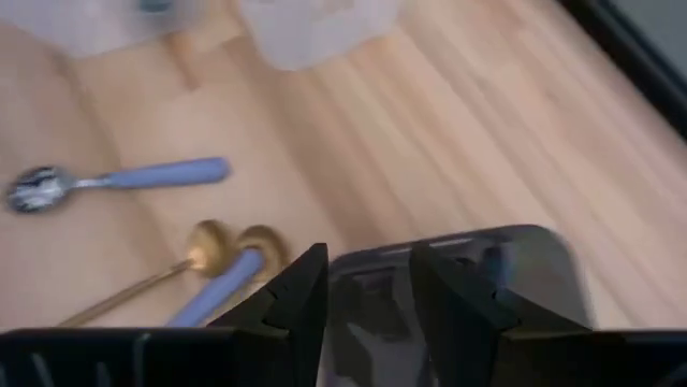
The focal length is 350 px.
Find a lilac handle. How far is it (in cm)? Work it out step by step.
Location: (199, 171)
Edge pixels: (110, 181), (227, 168)
Size in the image = sqrt((227 - 110)**2 + (181 - 168)**2) = 118 px
True size ~ 8.8 cm
Depth = focal length * true size / size in the image = 350 * 8.8 / 118 = 26.1 cm
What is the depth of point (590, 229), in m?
0.271
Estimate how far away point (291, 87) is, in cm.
28.9
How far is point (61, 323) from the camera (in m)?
0.242
